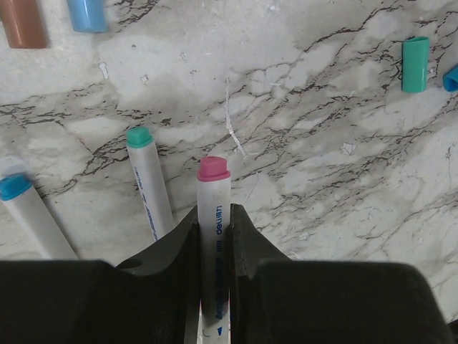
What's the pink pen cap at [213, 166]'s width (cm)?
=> About 1.0 cm across.
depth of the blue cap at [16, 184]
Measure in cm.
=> Around 12.2 cm.
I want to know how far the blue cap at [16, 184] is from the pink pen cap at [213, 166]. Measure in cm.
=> Best guess: 9.1 cm.
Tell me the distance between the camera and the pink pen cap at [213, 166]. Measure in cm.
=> Estimated at 10.0 cm.
